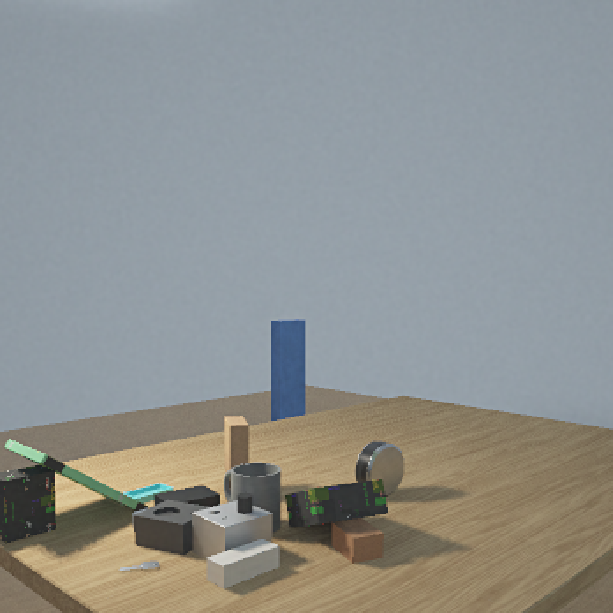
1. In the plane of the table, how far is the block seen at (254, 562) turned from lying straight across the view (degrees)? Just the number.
44
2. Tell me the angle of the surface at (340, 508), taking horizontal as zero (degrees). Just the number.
69
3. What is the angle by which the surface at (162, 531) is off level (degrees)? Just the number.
89
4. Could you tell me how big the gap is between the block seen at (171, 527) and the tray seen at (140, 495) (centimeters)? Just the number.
12
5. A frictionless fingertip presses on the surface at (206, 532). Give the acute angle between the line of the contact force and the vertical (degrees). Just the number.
90
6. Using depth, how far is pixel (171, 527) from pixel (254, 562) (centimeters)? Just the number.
13
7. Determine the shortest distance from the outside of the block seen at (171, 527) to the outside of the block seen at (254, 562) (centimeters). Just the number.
8
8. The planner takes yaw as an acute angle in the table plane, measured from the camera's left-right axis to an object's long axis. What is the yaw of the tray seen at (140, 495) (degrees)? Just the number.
48
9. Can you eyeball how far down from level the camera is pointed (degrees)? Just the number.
3
